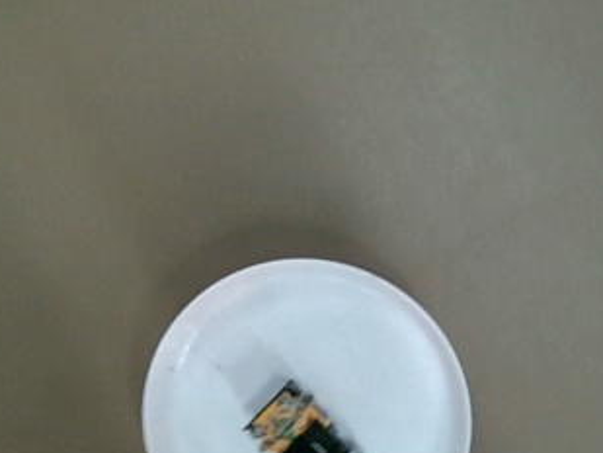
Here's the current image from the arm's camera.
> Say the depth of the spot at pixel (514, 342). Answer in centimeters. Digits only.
42.4
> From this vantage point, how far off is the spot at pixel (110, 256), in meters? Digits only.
0.449
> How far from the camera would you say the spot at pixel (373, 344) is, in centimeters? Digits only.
42.8
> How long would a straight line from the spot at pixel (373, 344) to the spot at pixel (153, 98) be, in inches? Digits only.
7.5
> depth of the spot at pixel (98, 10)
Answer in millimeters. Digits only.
443
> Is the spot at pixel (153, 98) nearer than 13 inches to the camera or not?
nope
